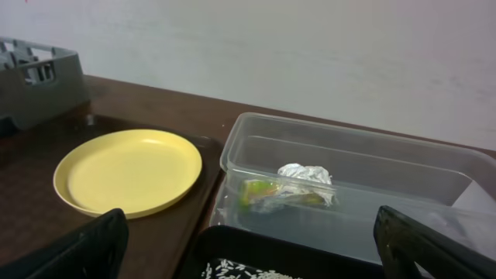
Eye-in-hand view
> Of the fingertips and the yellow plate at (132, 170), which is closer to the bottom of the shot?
The fingertips.
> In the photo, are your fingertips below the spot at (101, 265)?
No.
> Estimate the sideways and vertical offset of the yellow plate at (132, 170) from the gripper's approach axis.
16.5 centimetres left, 12.1 centimetres down.
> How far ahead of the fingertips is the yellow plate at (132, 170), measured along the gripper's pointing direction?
Approx. 23.6 centimetres.
